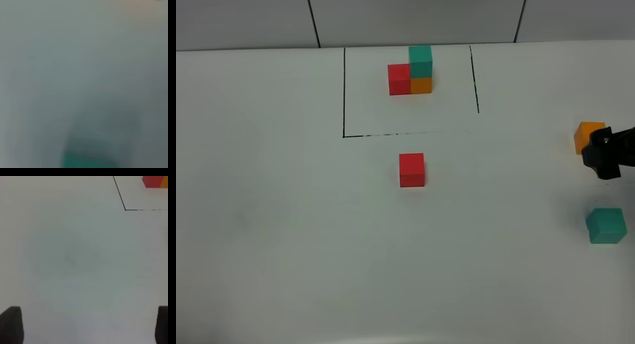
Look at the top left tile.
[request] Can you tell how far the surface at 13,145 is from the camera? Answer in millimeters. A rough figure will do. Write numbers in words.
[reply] Three hundred one millimetres.
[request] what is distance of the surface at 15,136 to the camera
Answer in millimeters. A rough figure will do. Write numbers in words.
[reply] Three hundred two millimetres.
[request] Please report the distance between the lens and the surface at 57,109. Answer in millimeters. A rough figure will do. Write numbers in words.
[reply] Three hundred seven millimetres.
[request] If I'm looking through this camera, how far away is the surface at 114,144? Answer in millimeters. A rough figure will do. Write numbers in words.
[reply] Three hundred eight millimetres.
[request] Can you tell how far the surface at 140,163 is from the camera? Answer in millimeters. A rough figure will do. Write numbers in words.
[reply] Three hundred eight millimetres.
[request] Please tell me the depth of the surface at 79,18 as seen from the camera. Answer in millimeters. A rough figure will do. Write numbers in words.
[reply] Three hundred seventeen millimetres.
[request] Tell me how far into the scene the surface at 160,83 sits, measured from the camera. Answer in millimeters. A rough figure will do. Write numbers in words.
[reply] Three hundred sixteen millimetres.
